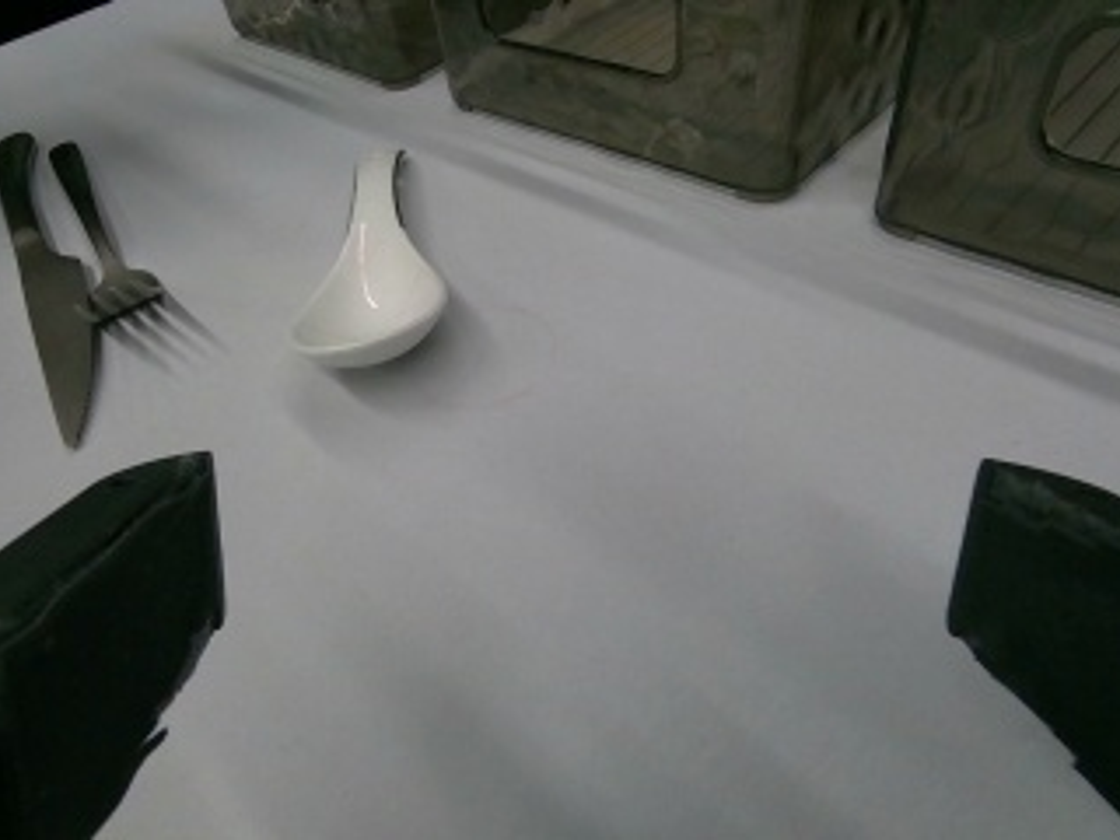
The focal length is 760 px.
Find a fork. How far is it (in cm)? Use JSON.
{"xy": [127, 288], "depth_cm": 25.0}
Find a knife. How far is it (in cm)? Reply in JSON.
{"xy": [50, 271], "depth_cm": 26.7}
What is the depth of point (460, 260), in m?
0.23
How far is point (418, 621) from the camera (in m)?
0.15
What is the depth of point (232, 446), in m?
0.20
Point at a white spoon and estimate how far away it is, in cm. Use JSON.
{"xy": [376, 306], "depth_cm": 21.4}
